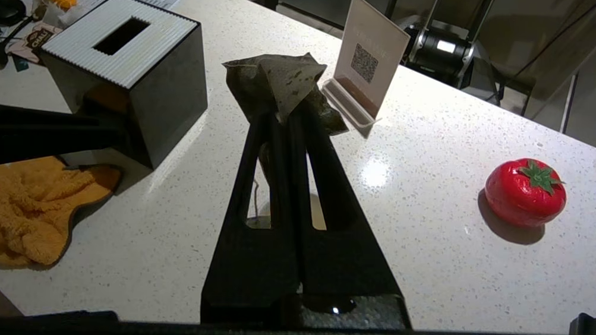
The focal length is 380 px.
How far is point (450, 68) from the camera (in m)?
1.223
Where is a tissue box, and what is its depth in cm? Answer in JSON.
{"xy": [123, 60], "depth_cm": 41.7}
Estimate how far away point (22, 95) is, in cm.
60.0
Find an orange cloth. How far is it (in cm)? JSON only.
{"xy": [33, 193], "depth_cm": 44.7}
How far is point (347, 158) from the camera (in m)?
0.515
